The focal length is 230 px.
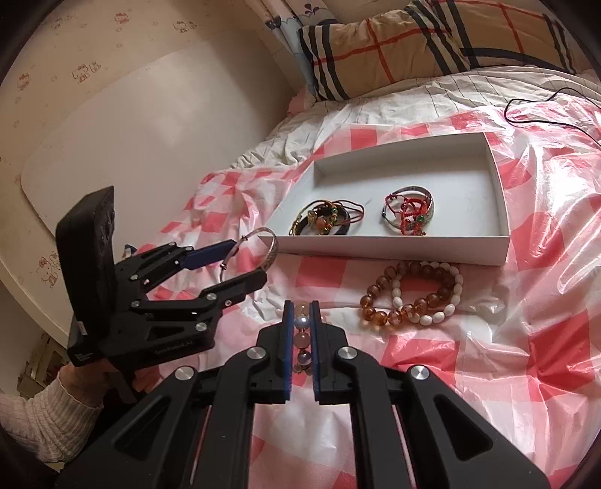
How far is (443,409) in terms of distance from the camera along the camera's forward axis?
0.154 feet

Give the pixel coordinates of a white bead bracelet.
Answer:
[429,301]

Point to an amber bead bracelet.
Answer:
(409,297)

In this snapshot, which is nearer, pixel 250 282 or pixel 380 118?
pixel 250 282

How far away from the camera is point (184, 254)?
0.200m

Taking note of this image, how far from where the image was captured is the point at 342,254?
0.787 ft

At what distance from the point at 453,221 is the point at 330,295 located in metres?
0.144

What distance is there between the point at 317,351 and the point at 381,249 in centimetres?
14.6

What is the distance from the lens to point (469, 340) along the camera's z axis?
117 millimetres

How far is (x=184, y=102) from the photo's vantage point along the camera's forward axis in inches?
27.43

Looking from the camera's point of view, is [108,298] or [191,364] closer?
[108,298]

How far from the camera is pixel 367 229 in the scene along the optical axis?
255 millimetres

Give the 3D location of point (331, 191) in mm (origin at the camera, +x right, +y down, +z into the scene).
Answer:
(47, -96, 354)

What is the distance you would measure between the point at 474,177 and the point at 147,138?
36.54 inches

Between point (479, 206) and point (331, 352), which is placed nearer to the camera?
point (331, 352)

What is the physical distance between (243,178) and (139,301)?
1.878 ft

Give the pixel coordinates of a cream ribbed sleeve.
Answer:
(44, 410)

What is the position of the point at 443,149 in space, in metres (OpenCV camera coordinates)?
(0.189, -0.137, 0.246)

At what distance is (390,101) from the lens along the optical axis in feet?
1.854

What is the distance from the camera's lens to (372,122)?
0.523m
